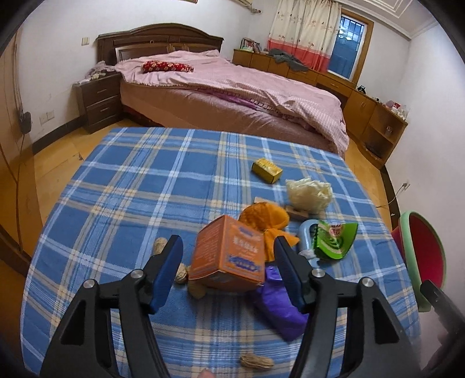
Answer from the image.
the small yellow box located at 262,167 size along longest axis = 0.046 m
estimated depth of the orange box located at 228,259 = 0.116 m
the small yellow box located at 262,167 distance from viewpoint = 0.269 m
